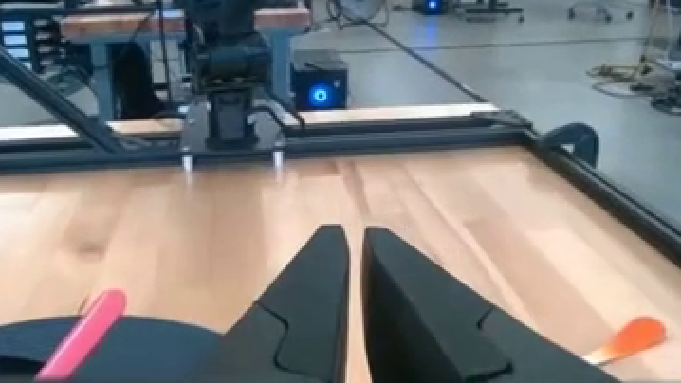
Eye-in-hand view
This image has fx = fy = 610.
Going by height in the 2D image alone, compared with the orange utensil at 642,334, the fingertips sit higher.
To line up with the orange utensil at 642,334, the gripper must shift right.
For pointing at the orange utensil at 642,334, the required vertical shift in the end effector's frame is down.
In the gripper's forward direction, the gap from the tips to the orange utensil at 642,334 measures 26.3cm.
